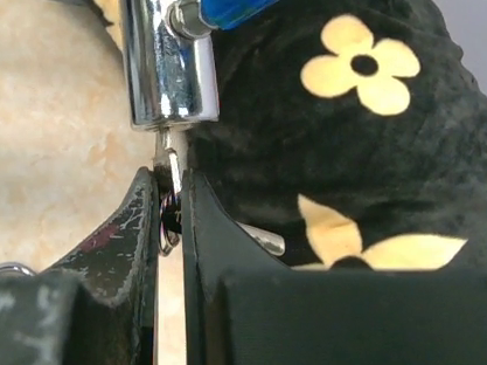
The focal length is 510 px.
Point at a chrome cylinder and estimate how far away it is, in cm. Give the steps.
Pixel: (168, 60)
Opposite edges: (124, 52), (211, 42)
Size in pixels = √((211 − 124)² + (52 − 42)²) = 88 px
Actual size ≈ 2.4 cm
Distance from the camera = focal length × actual size ÷ size in pixels = 510 × 2.4 ÷ 88 = 13.9 cm
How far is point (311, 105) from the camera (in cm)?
44.8
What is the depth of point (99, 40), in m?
0.609
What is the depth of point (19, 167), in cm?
47.1
